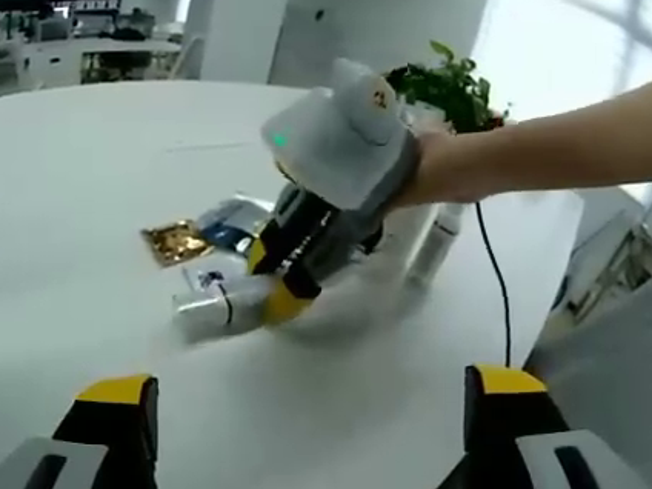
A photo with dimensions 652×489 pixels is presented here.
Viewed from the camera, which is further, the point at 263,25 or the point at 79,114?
the point at 263,25

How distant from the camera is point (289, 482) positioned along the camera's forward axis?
0.553ft

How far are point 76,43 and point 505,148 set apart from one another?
303.2 cm

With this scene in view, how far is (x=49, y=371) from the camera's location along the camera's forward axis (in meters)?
0.160

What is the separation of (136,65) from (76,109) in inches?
101.19

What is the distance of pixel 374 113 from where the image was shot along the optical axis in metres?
0.145

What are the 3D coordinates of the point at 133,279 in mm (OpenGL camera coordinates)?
(-176, -35, -261)

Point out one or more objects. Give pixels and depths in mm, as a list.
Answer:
- bottle (217, 305): 242 mm
- gold sachet (176, 240): 319 mm
- green potted plant (451, 93): 899 mm
- table (36, 254): 232 mm

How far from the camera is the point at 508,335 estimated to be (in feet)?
1.112

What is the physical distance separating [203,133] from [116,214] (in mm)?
322

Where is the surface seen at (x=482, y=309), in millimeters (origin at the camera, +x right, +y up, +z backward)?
(196, -84, -371)

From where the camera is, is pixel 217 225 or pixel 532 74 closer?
pixel 217 225

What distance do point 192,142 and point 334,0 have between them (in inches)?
130.03

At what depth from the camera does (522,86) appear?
1.934m

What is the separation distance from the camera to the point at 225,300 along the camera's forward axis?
245mm

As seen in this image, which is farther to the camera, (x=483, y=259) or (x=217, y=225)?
(x=483, y=259)

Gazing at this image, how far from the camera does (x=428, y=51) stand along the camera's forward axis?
2.352 meters

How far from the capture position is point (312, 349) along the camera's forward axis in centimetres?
26.5
